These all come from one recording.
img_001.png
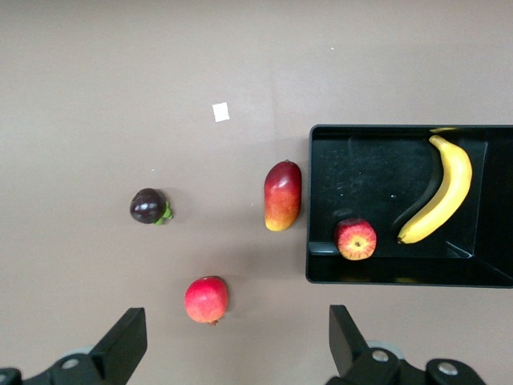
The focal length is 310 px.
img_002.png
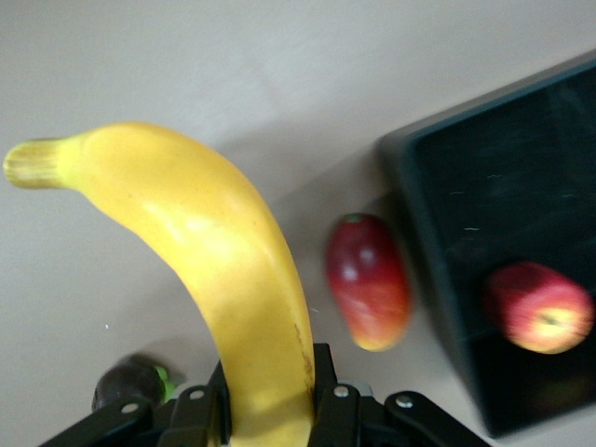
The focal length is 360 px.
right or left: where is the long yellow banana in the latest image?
Left.
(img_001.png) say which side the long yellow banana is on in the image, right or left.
Right.
